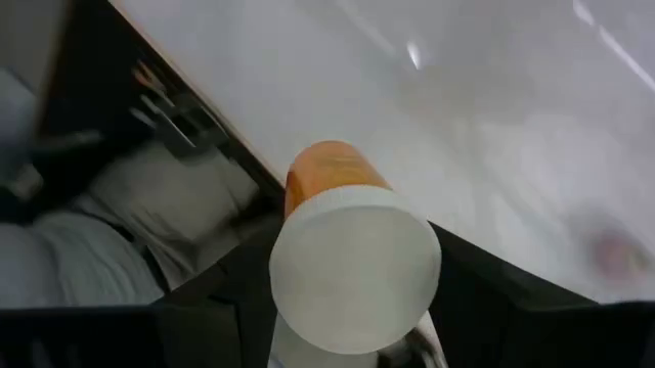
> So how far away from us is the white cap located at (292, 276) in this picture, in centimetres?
Looks like 8.3 centimetres.
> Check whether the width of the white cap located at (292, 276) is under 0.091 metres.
Yes.
